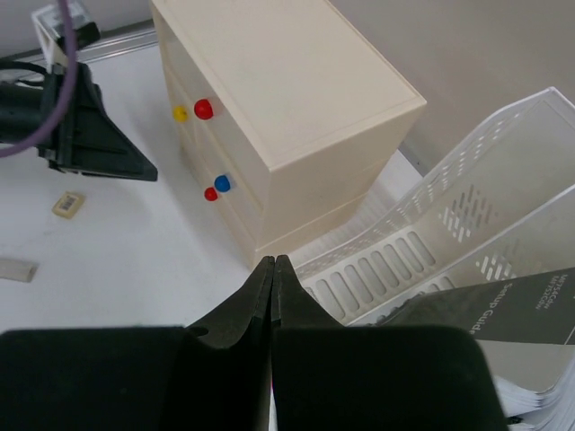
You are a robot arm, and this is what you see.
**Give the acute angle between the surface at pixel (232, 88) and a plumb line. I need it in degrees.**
89

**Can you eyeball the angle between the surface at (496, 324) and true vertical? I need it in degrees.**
13

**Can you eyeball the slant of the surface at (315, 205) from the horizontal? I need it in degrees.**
89

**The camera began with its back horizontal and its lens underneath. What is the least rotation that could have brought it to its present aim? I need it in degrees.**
29

